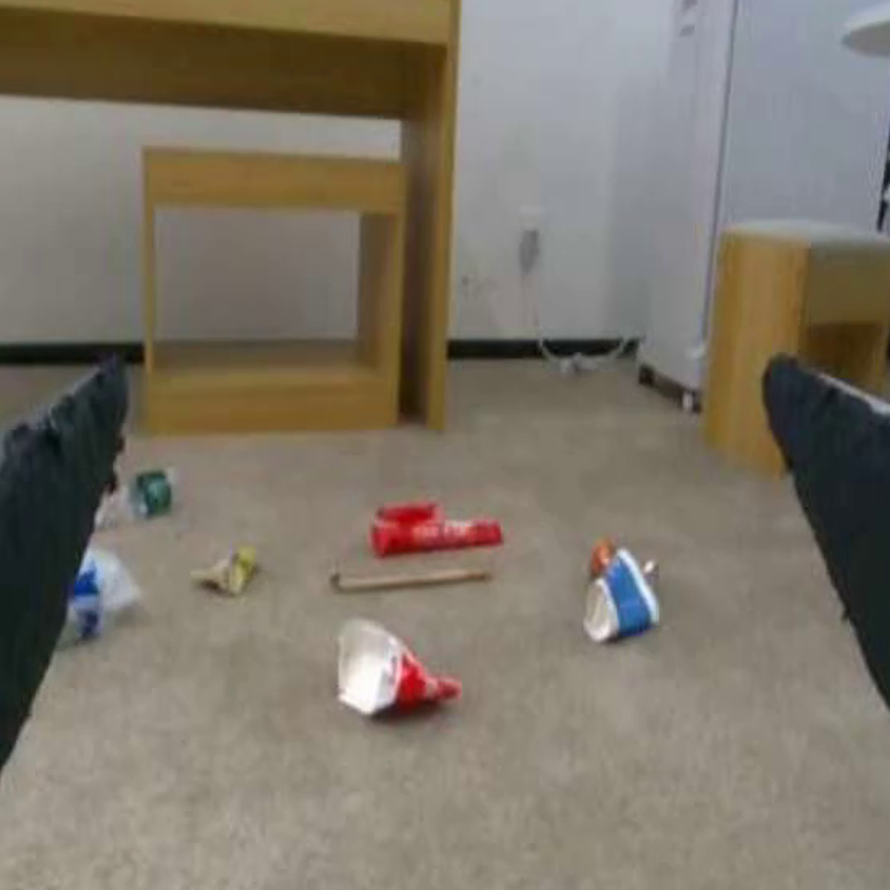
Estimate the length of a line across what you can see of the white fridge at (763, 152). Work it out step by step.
Actual size ≈ 61.5 cm
Edges: (658, 138), (882, 169)
Apparent size = √((882 − 658)² + (169 − 138)²) = 226 px
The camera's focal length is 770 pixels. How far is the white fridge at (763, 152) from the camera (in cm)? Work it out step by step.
Depth = focal length × actual size / apparent size = 770 × 61.5 / 226 = 209.5 cm
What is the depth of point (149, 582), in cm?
117.9
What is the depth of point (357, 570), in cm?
124.3
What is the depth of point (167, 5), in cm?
159.8
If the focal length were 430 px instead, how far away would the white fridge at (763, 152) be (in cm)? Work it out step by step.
Depth = focal length × actual size / apparent size = 430 × 61.5 / 226 = 117.0 cm
